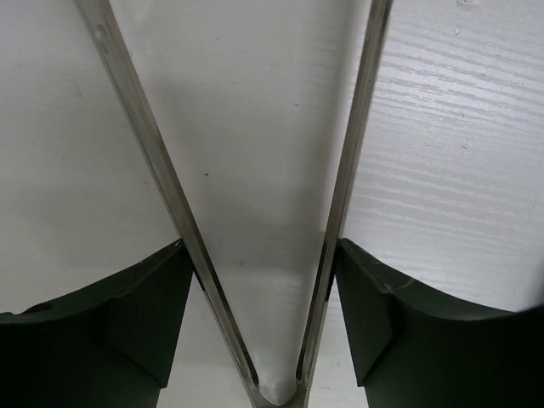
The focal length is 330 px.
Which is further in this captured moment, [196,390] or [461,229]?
[196,390]

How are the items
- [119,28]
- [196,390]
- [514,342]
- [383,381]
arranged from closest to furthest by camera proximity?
[514,342], [383,381], [119,28], [196,390]

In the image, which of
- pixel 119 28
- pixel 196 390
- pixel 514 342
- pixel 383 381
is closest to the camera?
pixel 514 342

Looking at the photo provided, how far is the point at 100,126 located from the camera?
0.453ft

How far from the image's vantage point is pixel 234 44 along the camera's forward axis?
0.129m

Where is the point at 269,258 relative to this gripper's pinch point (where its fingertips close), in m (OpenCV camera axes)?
(0.004, 0.007, 0.004)

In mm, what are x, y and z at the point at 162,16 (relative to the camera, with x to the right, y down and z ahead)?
(-43, -74, 126)

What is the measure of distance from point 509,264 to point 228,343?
14.0 centimetres

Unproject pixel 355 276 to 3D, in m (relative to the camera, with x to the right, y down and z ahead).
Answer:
(0.026, 0.022, 0.108)

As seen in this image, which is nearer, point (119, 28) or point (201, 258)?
point (119, 28)

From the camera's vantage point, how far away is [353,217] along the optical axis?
0.484 feet

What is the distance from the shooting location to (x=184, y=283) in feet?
0.450

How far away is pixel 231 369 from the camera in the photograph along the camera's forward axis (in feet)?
0.564

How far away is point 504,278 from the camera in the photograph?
15.5 centimetres

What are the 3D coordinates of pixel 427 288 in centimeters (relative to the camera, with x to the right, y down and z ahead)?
(4.0, 2.1, 8.6)

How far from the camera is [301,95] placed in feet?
0.438

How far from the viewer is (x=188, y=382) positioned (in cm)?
17.5

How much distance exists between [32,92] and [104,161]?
1.52 inches

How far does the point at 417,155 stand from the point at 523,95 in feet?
0.152

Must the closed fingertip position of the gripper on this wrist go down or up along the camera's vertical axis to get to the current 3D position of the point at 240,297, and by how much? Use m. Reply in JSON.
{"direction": "down", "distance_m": 0.027}

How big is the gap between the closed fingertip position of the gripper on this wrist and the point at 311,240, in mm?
23

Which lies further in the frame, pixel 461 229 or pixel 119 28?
pixel 461 229

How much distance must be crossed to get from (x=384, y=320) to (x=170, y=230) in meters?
0.104

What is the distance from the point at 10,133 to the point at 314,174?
13.0 cm

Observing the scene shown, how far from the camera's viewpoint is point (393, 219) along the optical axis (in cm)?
14.7

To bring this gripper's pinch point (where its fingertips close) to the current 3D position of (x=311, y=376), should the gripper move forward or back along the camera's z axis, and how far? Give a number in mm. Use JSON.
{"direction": "forward", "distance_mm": 22}

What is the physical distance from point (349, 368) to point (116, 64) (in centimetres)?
17.7
